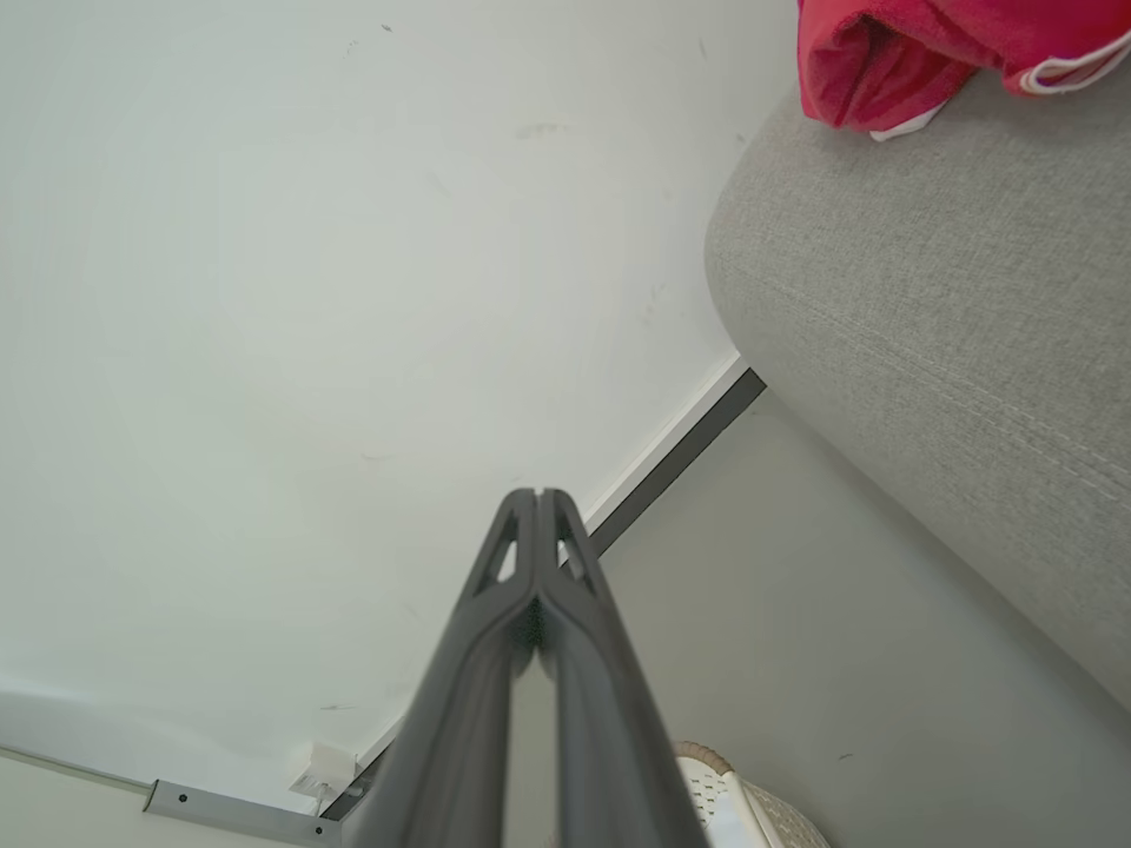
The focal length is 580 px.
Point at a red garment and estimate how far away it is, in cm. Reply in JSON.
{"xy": [890, 51], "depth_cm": 23.5}
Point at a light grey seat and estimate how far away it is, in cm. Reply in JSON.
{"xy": [1004, 284], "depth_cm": 19.9}
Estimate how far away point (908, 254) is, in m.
0.240
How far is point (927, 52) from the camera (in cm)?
23.0
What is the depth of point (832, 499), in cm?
62.0
